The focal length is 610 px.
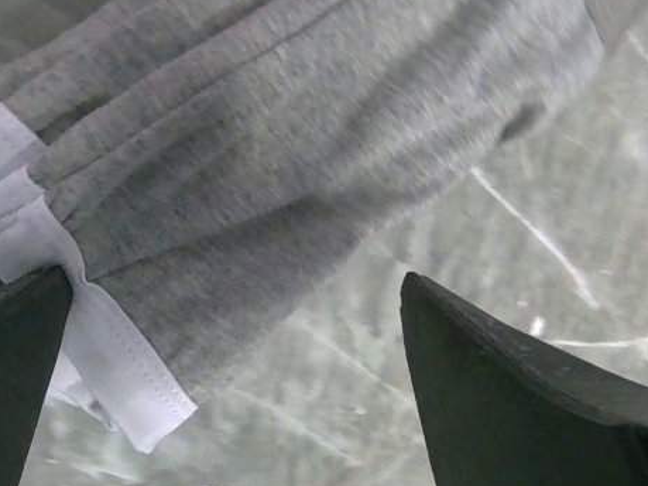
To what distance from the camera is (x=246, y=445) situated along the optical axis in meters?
0.201

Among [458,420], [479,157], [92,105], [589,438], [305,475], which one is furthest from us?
[305,475]

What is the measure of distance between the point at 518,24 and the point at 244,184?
94 millimetres

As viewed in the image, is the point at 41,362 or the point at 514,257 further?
the point at 514,257

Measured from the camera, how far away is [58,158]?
0.429 ft

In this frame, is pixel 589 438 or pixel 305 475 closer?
pixel 589 438

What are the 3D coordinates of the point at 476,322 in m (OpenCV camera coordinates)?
(0.026, 0.014, 0.112)

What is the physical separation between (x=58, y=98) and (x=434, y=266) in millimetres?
135

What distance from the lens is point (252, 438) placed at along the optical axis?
0.660ft

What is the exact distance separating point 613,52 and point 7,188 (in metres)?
0.201

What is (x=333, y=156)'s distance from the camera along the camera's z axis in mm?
163

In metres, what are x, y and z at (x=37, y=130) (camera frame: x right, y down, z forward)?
(-0.065, -0.026, 0.131)

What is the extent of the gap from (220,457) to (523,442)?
0.437 feet

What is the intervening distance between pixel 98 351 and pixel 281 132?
71 millimetres

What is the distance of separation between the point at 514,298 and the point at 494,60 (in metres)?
0.099

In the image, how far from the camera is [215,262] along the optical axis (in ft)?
0.510

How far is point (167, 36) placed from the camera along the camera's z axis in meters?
0.142

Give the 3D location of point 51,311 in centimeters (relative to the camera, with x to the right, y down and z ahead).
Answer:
(-6.2, 1.6, 13.3)

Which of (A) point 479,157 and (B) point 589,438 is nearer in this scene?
(B) point 589,438

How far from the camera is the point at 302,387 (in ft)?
0.670

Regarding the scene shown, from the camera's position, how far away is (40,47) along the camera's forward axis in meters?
0.133

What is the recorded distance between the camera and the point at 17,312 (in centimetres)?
11.4

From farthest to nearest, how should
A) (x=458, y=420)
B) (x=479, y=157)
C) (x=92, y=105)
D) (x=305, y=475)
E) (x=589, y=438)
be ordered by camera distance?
(x=305, y=475), (x=479, y=157), (x=92, y=105), (x=458, y=420), (x=589, y=438)
